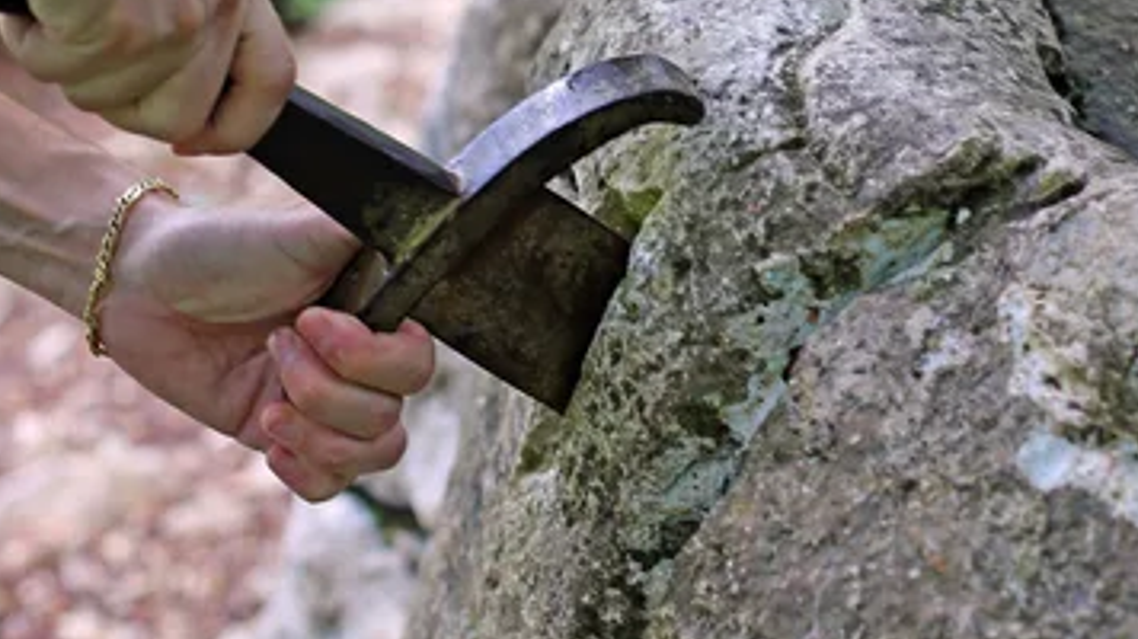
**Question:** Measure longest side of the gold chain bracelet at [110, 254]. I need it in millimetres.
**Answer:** 70 millimetres

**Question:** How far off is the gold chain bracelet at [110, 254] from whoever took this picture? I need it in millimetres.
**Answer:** 1055 millimetres

